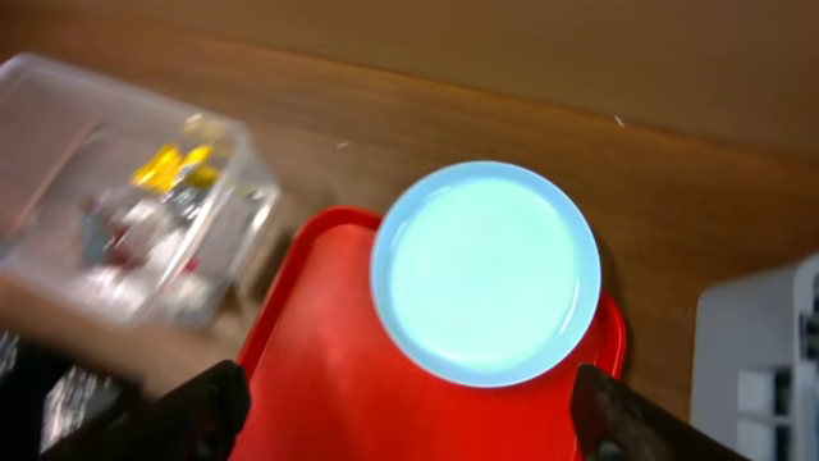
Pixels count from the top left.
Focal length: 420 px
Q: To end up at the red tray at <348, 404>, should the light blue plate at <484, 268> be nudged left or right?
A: left
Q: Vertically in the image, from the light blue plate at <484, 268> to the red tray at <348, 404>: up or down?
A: down
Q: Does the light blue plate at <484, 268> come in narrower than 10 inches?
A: yes
